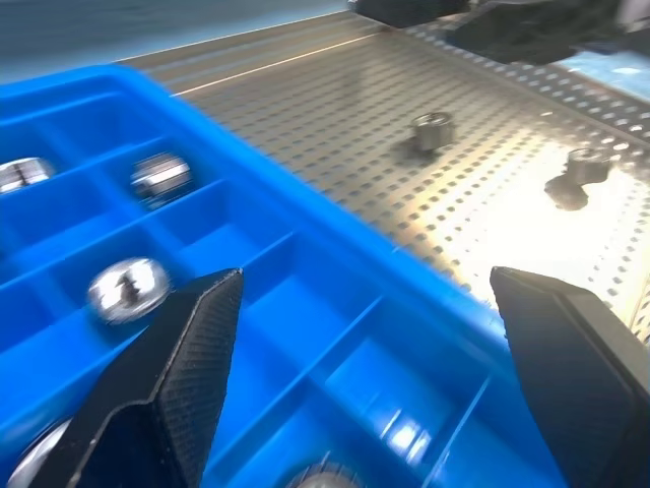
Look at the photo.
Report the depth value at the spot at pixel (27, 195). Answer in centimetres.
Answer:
20.2 cm
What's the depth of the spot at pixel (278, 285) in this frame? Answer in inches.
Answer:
8.6 in
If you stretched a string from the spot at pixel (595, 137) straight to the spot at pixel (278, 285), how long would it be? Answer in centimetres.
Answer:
40.3 cm
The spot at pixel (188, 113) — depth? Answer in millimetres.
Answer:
240 mm
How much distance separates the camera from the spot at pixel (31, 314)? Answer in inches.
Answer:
6.8 in
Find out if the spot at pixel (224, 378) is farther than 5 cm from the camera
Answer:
Yes
